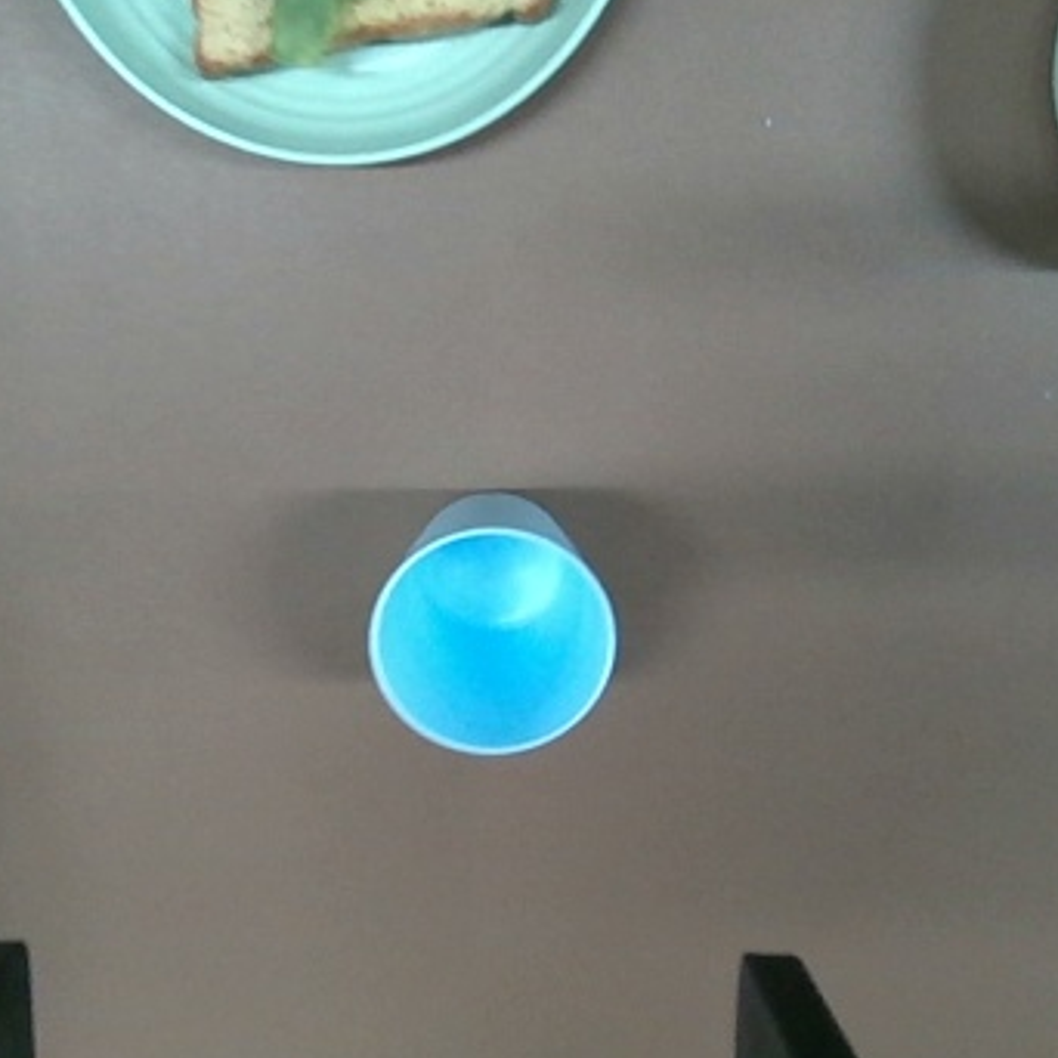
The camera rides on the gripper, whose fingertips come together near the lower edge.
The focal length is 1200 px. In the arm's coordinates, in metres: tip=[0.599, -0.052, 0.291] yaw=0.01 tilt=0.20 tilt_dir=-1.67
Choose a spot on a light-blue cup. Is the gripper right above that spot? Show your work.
Light-blue cup: at (496, 620)
Going straight down, the gripper lands at: (447, 526)
Error right in the picture: about 0.018 m
Error up in the picture: about -0.045 m
Picture right, in the arm's axes = (cos(yaw), sin(yaw)) = (cos(0.01), sin(0.01)) = (1.000, 0.010)
Picture up, in the arm's axes = (-sin(yaw), cos(yaw)) = (-0.010, 1.000)
Move = error right * picture right + error up * picture up = 0.018 * (1.000, 0.010) + (-0.045) * (-0.010, 1.000) = (0.018, -0.045) m
Target = tip + move = (0.599, -0.052) + (0.018, -0.045) = (0.617, -0.097) m
Length of the move = sqrt(0.018^2 + (-0.045)^2) = 0.048 m
Lined up (within 0.02 m)? 0.048 >= 0.02, so no
